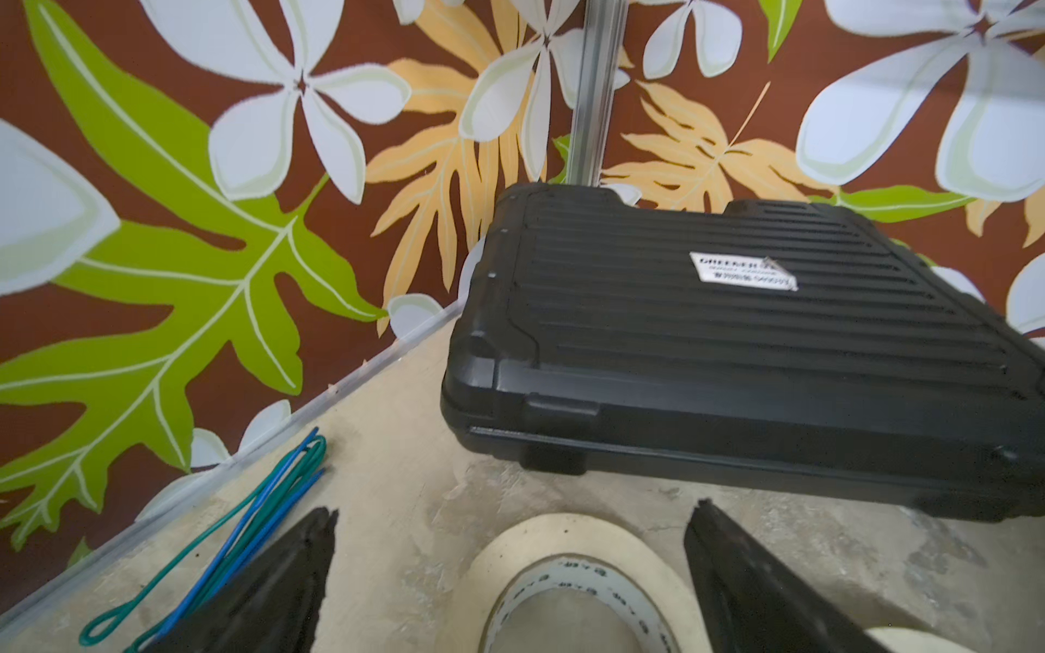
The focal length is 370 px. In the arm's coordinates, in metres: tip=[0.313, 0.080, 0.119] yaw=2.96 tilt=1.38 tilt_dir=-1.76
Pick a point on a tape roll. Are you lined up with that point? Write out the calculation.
Tape roll: pixel (557, 552)
Where the gripper would land if lowered vertically: (512, 590)
Offset right in the image ≈ 0.022 m
Offset up in the image ≈ 0.026 m
Image right, in the arm's axes = (cos(yaw), sin(yaw)) = (cos(2.96), sin(2.96)) = (-0.984, 0.181)
Image up, in the arm's axes = (-sin(yaw), cos(yaw)) = (-0.181, -0.984)
Move = offset right × image right + offset up × image up = 0.022 × (-0.984, 0.181) + 0.026 × (-0.181, -0.984) = (-0.026, -0.022) m
Target = tip + move = (0.313, 0.080) + (-0.026, -0.022) = (0.287, 0.058) m
Distance to move = √((-0.026)² + (-0.022)²) = 0.034 m
Lined up (within 0.02 m)? 0.034 ≥ 0.02, so no
